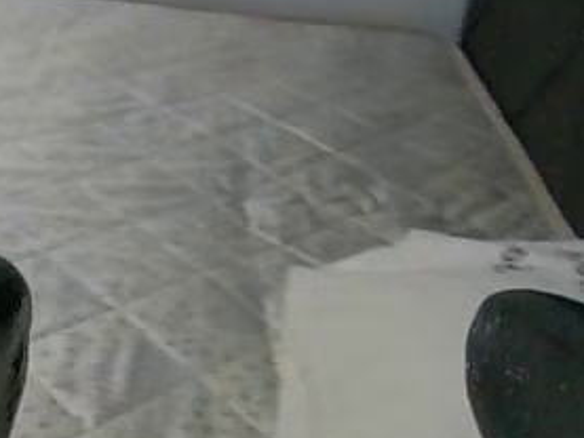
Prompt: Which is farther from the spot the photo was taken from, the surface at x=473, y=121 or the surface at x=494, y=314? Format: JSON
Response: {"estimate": "surface at x=473, y=121"}

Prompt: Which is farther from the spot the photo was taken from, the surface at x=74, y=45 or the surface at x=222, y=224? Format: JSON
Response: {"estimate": "surface at x=74, y=45"}

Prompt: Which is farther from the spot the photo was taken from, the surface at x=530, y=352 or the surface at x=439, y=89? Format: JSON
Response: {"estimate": "surface at x=439, y=89"}

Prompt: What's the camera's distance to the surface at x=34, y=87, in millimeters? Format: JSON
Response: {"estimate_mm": 986}

